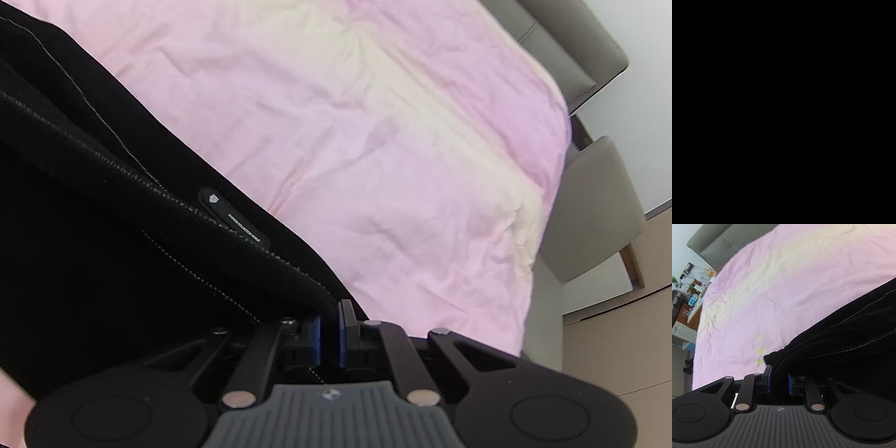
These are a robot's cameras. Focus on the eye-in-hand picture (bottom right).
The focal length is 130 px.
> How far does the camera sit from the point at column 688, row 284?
122.1 centimetres
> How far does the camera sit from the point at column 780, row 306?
32.2 centimetres
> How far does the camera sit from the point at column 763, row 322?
33.4 centimetres
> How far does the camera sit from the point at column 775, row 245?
46.5 centimetres
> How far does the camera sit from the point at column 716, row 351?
42.2 centimetres
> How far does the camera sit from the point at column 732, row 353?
36.2 centimetres
